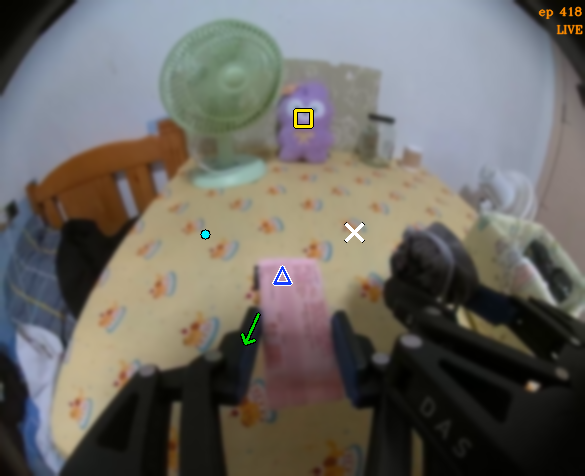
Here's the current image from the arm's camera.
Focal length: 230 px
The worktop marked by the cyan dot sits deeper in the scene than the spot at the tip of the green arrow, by 210 mm.
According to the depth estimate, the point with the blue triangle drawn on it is 138 mm from the camera.
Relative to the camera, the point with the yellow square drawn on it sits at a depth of 462 mm.
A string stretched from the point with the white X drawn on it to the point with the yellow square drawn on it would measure 339 mm.
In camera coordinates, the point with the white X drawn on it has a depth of 305 mm.
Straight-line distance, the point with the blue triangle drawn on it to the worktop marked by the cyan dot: 200 mm.
